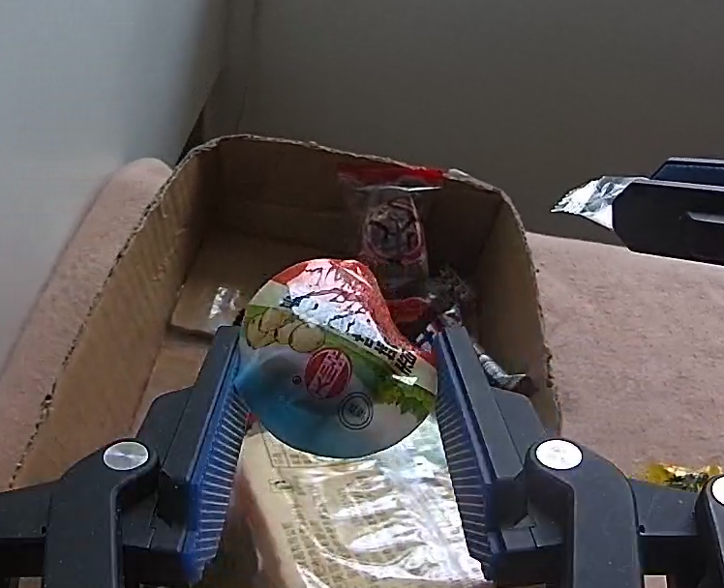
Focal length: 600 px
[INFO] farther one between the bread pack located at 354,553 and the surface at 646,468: The surface at 646,468.
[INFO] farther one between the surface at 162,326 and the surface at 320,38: The surface at 320,38.
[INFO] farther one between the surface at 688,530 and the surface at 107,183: The surface at 107,183.
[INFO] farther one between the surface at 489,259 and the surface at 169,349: The surface at 489,259.
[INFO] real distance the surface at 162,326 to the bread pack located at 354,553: 16 cm.
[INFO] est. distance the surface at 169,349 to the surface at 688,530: 24 cm.
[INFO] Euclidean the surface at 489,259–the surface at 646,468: 14 cm.
